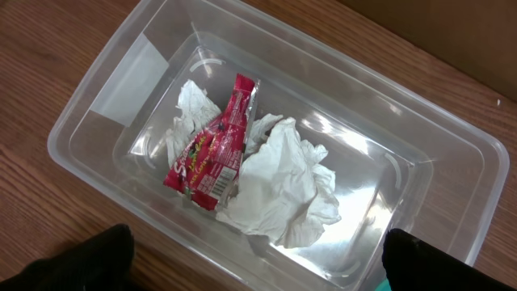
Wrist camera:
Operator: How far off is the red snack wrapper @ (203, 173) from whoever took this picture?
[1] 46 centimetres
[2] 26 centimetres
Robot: [2] 26 centimetres
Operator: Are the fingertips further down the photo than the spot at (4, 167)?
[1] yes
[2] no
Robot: [1] yes
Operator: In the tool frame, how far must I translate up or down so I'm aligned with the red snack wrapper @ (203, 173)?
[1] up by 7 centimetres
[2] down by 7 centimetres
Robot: [2] down by 7 centimetres
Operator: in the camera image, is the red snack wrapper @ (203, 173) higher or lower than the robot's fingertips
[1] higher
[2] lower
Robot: [1] higher
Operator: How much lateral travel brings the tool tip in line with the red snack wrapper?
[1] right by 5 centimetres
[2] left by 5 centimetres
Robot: [2] left by 5 centimetres
